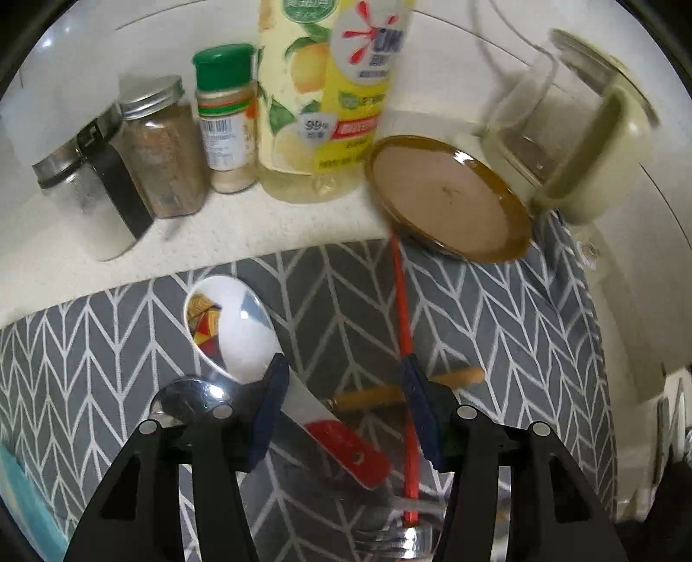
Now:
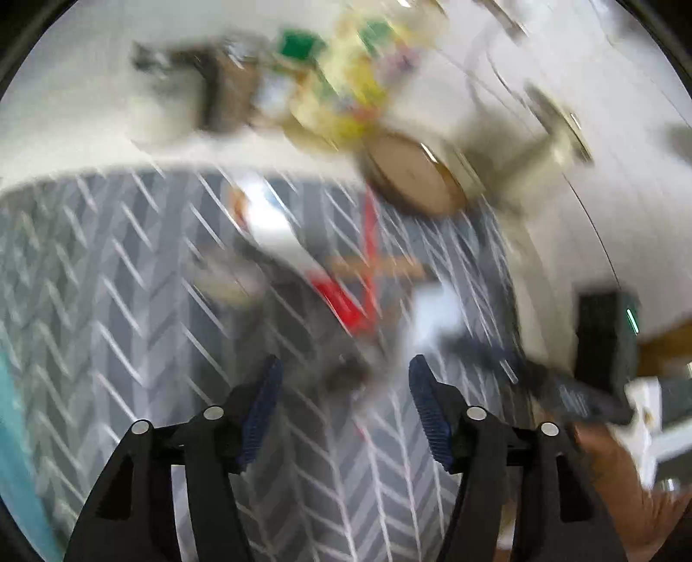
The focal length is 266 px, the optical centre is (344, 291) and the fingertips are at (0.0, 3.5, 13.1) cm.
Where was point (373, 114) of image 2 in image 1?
[361, 122]
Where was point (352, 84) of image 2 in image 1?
[310, 92]
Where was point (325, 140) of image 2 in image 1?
[310, 181]
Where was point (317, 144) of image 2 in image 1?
[301, 189]
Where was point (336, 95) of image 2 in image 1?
[294, 116]
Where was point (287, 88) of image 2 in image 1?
[239, 129]
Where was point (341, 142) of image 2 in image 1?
[334, 177]
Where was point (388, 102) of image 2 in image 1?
[380, 99]
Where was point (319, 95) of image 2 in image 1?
[272, 124]
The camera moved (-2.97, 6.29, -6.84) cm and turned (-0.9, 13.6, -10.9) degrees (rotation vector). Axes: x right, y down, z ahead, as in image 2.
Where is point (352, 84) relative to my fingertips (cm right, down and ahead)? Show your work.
In image 1: (310, 92)
Lens distortion: large, but it mostly cancels out here
With the camera's turn undone = (310, 92) rotated by (0.9, -13.6, 10.9) degrees = (284, 67)
Shift in x = 284 - 352 = -68 px
Pixels from centre = 284 - 344 = -60 px
Depth = (focal length * move right - pixels from centre * move ahead) / shift = (266 * (-2.97) - (-60) * (-6.84)) / (-68) = (-790.02 - 410.4) / (-68) = -1200.42 / (-68) = 17.7 cm
Right of the camera ≈ 0.7 cm
Down from the camera ≈ -17.7 cm
From the fingertips = (right, down, depth) - fingertips = (0.7, -17.7, 17.7) - (0.0, 3.5, 13.1) = (0.7, -21.2, 4.6) cm
Would closing now pinch that exact spot? no
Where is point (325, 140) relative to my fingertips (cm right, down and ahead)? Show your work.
In image 1: (310, 181)
Lens distortion: large, but it mostly cancels out here
With the camera's turn undone = (310, 181) rotated by (0.9, -13.6, 10.9) degrees = (266, 159)
Shift in x = 266 - 325 = -59 px
Pixels from centre = 266 - 344 = -78 px
Depth = (focal length * move right - pixels from centre * move ahead) / shift = (266 * (-2.97) - (-78) * (-6.84)) / (-59) = (-790.02 - 533.52) / (-59) = -1323.54 / (-59) = 22.4 cm
Right of the camera ≈ -1.8 cm
Down from the camera ≈ -14.4 cm
From the fingertips = (right, down, depth) - fingertips = (-1.8, -14.4, 22.4) - (0.0, 3.5, 13.1) = (-1.8, -17.9, 9.3) cm
Would closing now pinch that exact spot? no
